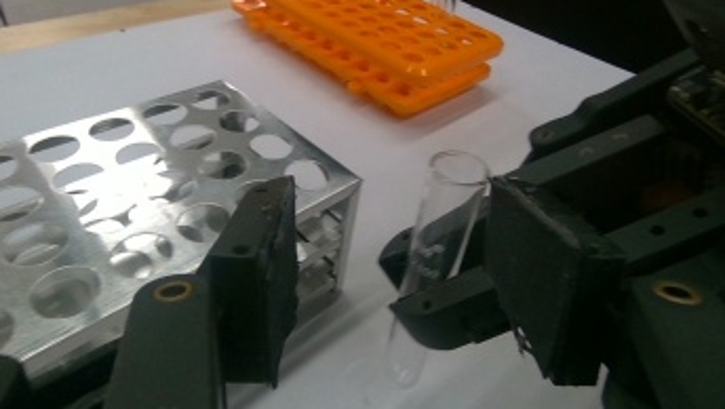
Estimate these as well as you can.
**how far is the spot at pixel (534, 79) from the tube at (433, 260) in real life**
Just about 381 millimetres.

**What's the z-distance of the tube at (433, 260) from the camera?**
132 millimetres from the camera.

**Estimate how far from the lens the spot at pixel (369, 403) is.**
Roughly 195 millimetres from the viewpoint.

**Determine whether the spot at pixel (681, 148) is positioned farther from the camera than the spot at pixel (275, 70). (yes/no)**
no

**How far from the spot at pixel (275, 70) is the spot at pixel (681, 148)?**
My estimate is 324 millimetres.

